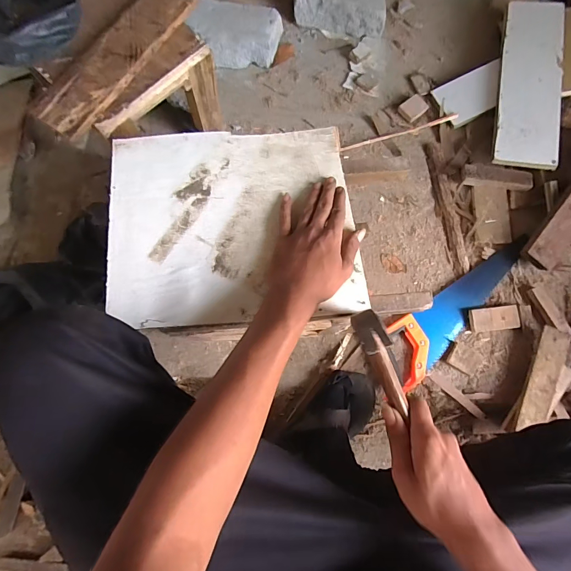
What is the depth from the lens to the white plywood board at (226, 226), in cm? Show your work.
Edges: (106, 272), (365, 274)
Actual span across the view ≈ 33.2 cm
Apparent span = √((365 - 106)² + (274 - 272)²) = 259 px
Focal length ≈ 360 px
Distance = focal length · actual span / apparent span = 360 · 33.2 / 259 = 46.1 cm
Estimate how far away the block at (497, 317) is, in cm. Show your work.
Edges: (469, 322), (520, 316)
Actual span across the view ≈ 9.9 cm
Apparent span = √((520 - 469)² + (322 - 316)²) = 51 px
Distance = focal length · actual span / apparent span = 360 · 9.9 / 51 = 69.9 cm
